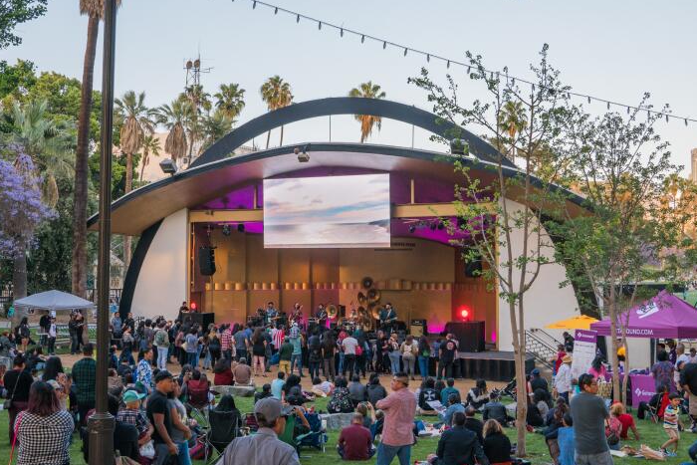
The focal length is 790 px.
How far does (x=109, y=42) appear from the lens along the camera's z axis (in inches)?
294

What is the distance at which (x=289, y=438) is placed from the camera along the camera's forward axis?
963 cm

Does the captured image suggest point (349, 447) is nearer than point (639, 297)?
Yes

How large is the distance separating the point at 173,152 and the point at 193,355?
28192 millimetres

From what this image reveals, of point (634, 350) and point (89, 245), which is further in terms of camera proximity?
point (89, 245)

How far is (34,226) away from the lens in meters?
29.0

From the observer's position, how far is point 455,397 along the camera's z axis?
11.7 metres

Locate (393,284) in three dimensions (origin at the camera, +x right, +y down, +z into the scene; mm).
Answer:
(1822, 2084, 32039)

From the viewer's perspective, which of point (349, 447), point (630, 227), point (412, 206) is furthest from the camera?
point (412, 206)

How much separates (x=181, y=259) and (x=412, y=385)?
39.0 feet

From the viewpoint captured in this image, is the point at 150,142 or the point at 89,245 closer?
the point at 89,245

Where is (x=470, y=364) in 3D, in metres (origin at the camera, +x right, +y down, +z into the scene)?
(3.20, 3.47, 20.92)

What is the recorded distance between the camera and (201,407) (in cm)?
1185

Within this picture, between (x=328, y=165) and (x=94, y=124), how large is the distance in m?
21.0

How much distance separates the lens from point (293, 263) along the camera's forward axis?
33875mm

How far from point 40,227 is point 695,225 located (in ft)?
84.2

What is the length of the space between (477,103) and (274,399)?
23.2 feet

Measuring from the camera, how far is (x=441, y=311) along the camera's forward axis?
32.1m

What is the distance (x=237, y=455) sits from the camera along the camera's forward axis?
4312mm

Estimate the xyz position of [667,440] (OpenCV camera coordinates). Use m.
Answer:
(4.49, 2.93, 11.30)

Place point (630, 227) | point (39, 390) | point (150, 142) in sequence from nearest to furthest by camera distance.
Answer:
1. point (39, 390)
2. point (630, 227)
3. point (150, 142)

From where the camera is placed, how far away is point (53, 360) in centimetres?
1076

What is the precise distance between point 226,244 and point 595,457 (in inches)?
991
